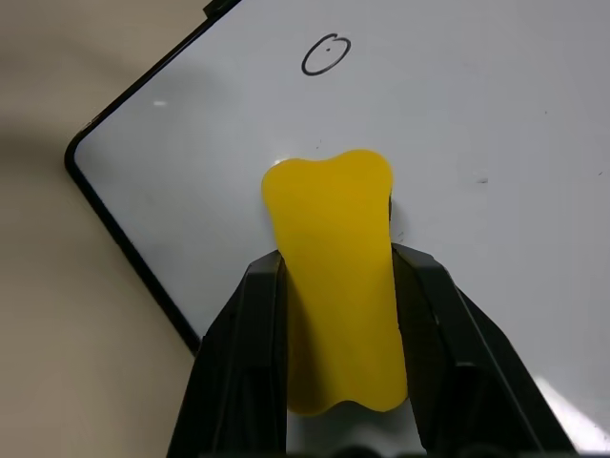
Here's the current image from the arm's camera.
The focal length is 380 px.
Q: Could you estimate how far the surface at (160, 281) is from the camera? Measure in cm.
A: Roughly 13.0 cm from the viewpoint.
Q: Which is more close to camera, the surface at (525, 280) or the surface at (231, 339)?
A: The surface at (231, 339) sits closer.
Q: Is it the case that the surface at (440, 222) lies farther from the camera than the surface at (422, 293)?
A: yes
Q: If I'm looking through this camera, how far away is the surface at (295, 229)? Measure in cm.
A: Around 9.9 cm.
Q: Next, the distance between the surface at (160, 281) and the surface at (439, 23). Measure in cm.
A: Just about 14.1 cm.
Q: what is distance of the surface at (439, 23) to the camera
Measure in cm.
A: The depth is 14.3 cm.
Q: What's the straight distance from the surface at (422, 293) over to the surface at (440, 222)? Measure in cm.
A: Close to 4.9 cm.
